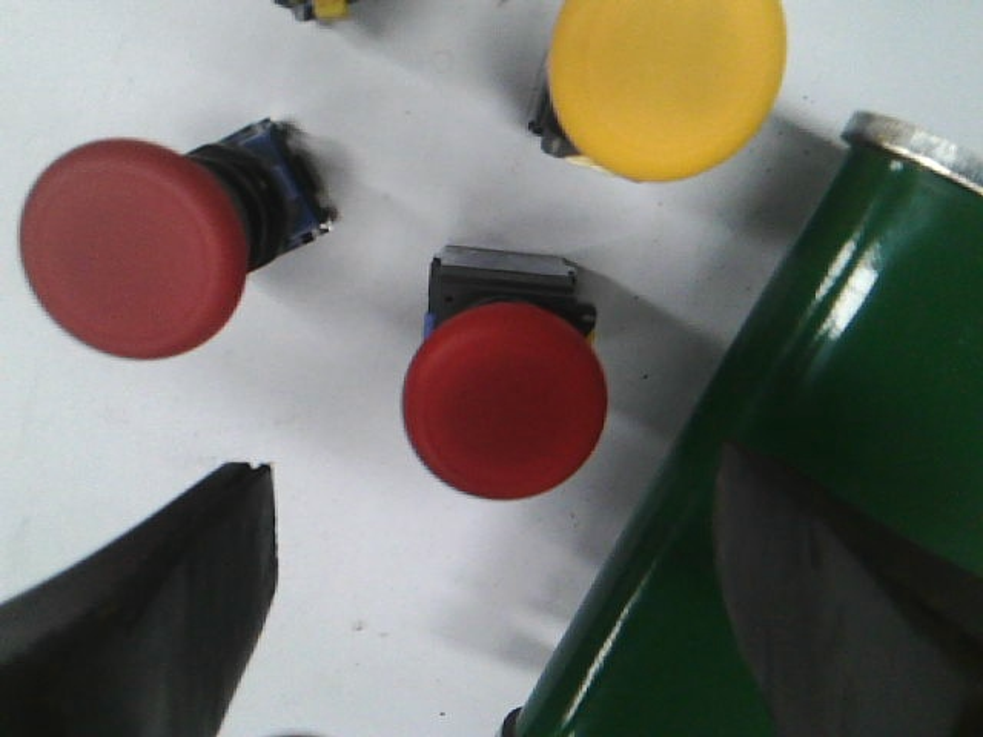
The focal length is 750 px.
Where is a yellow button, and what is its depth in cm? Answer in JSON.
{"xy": [664, 85], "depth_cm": 12.2}
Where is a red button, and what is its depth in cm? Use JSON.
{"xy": [503, 392], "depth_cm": 13.7}
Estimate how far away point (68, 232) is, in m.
0.129
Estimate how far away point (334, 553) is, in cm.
23.3
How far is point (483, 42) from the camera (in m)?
0.191
